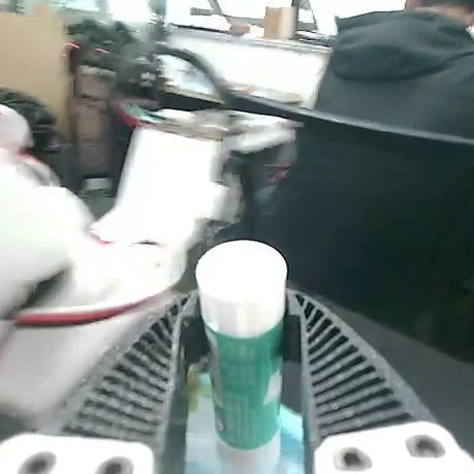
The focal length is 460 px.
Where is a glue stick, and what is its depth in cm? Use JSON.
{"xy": [242, 366], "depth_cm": 12.1}
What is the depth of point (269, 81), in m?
2.536
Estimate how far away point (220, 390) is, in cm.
13.0
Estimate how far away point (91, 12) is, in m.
2.888
